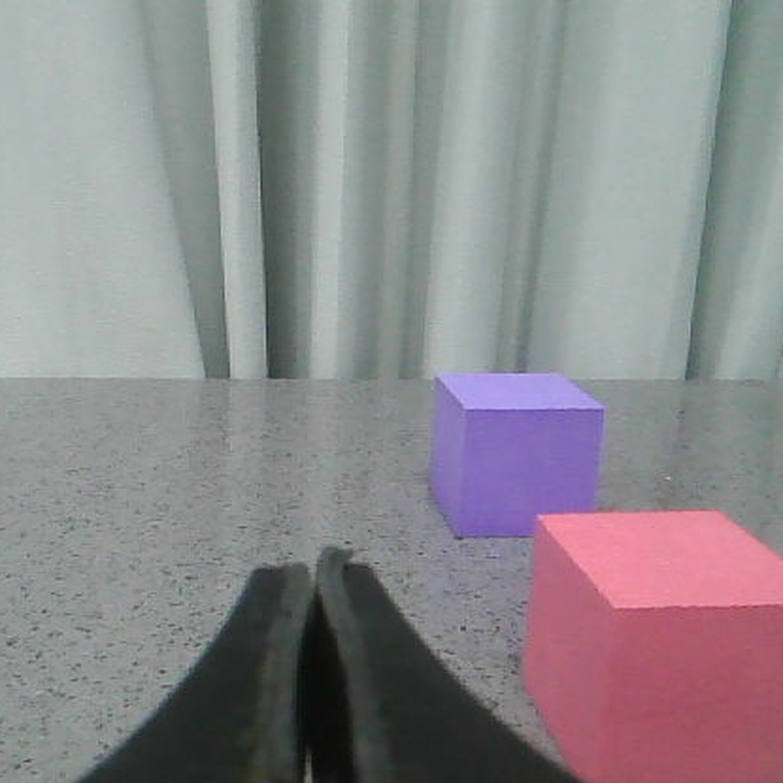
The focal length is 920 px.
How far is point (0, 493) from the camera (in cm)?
44.9
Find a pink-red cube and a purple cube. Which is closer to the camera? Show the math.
Pink-red cube: at (676, 651), depth ~ 23.7 cm
Purple cube: at (516, 448), depth ~ 39.8 cm
Depths: 23.7 < 39.8
Closer to the camera: pink-red cube
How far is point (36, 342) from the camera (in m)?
0.650
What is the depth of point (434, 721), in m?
0.078
